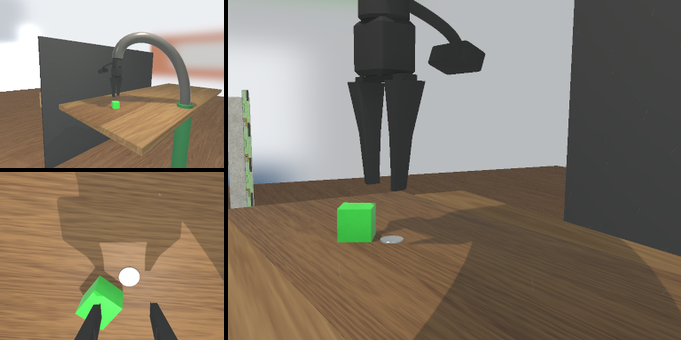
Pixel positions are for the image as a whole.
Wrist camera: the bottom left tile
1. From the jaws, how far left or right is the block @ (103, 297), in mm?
23 left
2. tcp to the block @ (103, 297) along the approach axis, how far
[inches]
0.9
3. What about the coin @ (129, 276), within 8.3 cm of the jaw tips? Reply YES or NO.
YES
